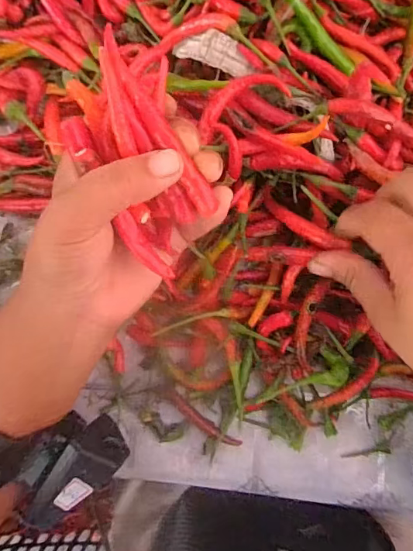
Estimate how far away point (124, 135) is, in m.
0.204
